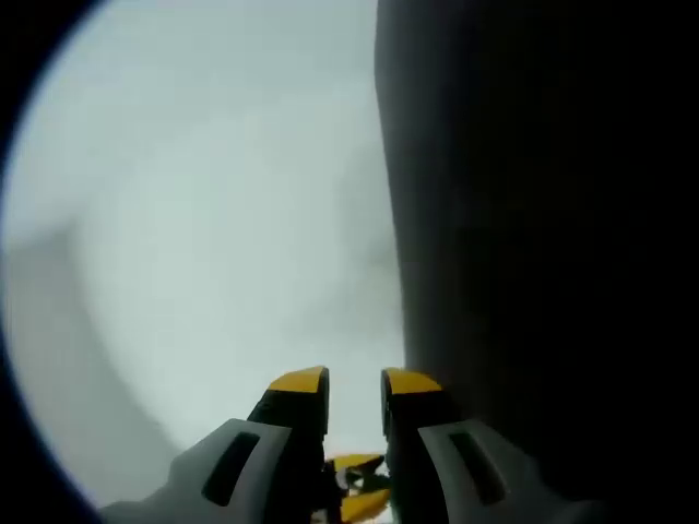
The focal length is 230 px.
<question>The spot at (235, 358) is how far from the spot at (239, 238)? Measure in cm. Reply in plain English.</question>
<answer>The 3D distance between the spot at (239, 238) and the spot at (235, 358) comes to 33.1cm.</answer>
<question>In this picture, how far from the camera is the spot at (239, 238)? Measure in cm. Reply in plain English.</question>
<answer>The z-distance from the camera to the spot at (239, 238) is 45.0cm.</answer>
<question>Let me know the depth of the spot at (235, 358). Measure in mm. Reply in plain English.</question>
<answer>Measured from the camera, the spot at (235, 358) is 531mm away.</answer>
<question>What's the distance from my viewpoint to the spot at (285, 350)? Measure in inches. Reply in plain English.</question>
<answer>In camera coordinates, the spot at (285, 350) has a depth of 20.2in.</answer>
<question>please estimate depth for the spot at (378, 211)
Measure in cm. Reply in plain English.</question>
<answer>The camera sees the spot at (378, 211) at a depth of 42.5cm.</answer>
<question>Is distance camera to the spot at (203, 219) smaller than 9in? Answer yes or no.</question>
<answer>No</answer>
